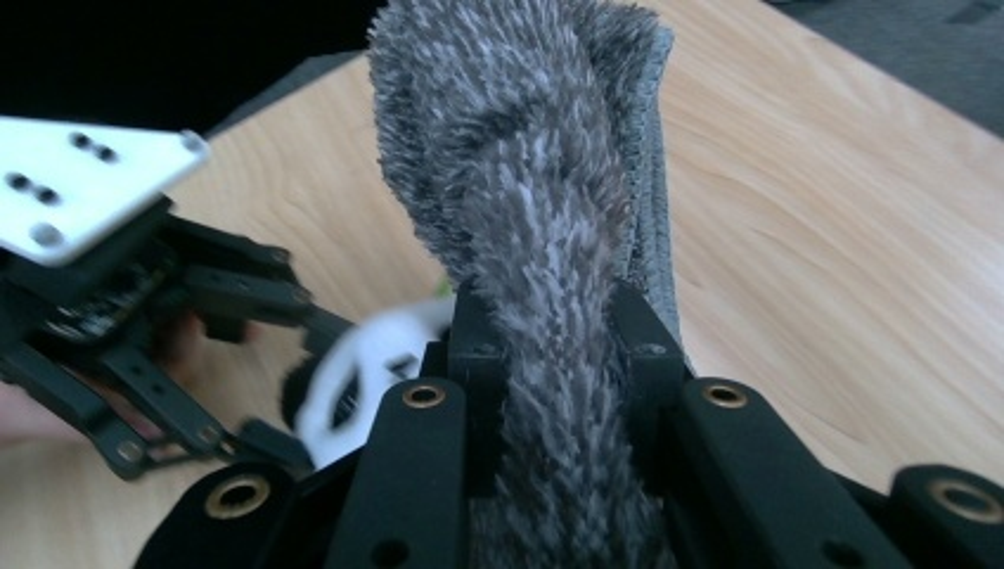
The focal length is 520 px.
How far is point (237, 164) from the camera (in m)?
0.37
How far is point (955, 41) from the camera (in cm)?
113.1
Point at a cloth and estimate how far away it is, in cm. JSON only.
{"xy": [533, 152], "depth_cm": 8.8}
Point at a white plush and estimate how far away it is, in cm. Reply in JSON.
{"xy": [380, 349], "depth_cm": 17.5}
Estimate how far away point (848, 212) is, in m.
0.28
